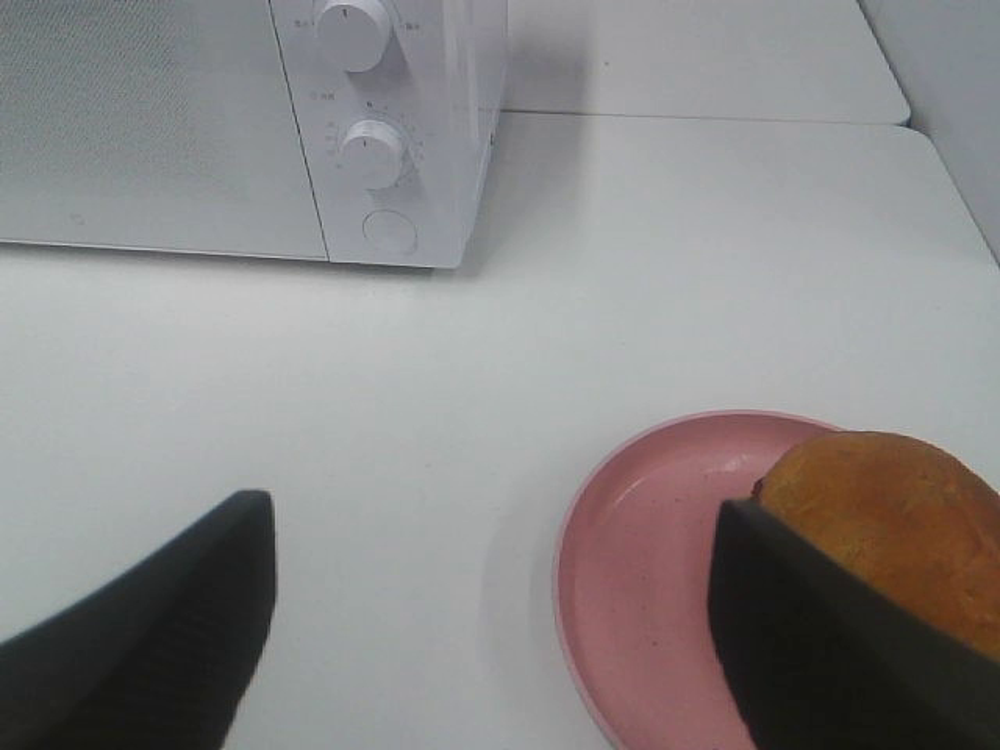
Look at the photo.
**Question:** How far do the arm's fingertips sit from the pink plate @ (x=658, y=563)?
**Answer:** about 28.4 cm

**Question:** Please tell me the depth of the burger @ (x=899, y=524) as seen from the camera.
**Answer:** about 29.5 cm

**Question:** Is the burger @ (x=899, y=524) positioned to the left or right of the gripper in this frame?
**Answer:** right

